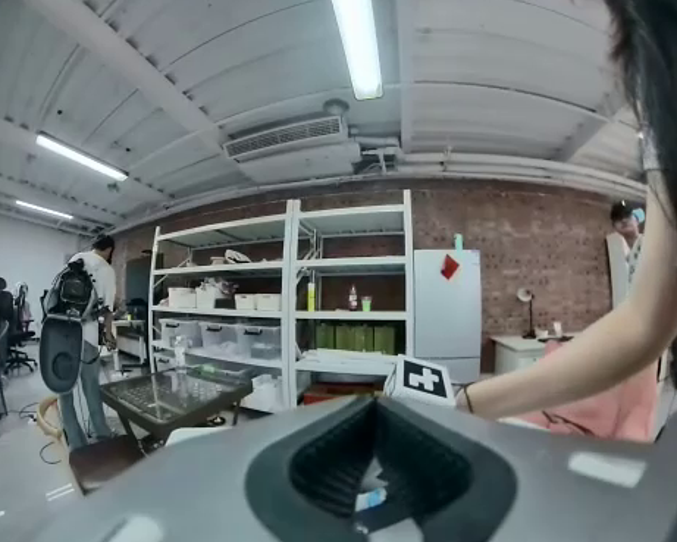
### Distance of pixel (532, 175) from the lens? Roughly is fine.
About 1.8 meters.

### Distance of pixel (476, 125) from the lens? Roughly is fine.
About 1.8 meters.

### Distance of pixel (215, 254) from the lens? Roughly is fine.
About 3.0 meters.

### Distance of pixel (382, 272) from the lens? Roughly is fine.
About 2.2 meters.

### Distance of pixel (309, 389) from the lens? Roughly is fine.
About 2.0 meters.

